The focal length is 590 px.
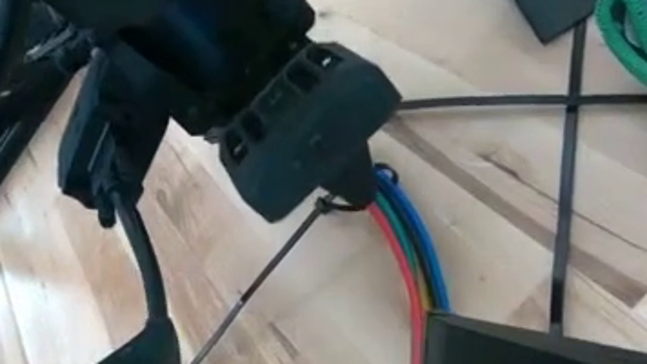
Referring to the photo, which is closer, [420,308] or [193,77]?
[193,77]

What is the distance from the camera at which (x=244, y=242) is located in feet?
1.169

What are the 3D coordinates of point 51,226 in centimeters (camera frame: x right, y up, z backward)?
(-24.4, -3.9, -50.0)

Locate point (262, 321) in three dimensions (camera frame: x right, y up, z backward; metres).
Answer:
(-0.035, -0.078, -0.325)

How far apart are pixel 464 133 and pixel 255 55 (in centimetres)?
12.6

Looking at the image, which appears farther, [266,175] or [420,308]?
[420,308]

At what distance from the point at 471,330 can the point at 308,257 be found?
23.5cm

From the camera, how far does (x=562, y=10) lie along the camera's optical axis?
297mm

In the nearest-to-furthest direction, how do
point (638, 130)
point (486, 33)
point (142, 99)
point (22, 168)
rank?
point (142, 99) < point (638, 130) < point (486, 33) < point (22, 168)

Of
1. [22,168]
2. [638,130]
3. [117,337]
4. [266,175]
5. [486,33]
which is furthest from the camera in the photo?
[22,168]

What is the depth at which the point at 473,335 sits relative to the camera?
9.3 centimetres

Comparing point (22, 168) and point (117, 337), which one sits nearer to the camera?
point (117, 337)

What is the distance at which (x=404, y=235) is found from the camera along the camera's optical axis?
289 mm

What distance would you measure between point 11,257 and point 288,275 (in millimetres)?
340

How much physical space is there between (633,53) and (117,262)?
343 millimetres

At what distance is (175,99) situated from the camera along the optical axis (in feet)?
0.730

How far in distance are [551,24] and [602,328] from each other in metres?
0.144

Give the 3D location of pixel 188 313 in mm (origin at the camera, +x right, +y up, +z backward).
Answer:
(-86, -83, -360)

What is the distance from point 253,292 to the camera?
0.332 meters

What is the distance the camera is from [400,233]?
0.291 m

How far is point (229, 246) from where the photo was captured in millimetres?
363

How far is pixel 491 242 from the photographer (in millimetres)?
271

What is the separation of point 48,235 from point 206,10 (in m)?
0.371
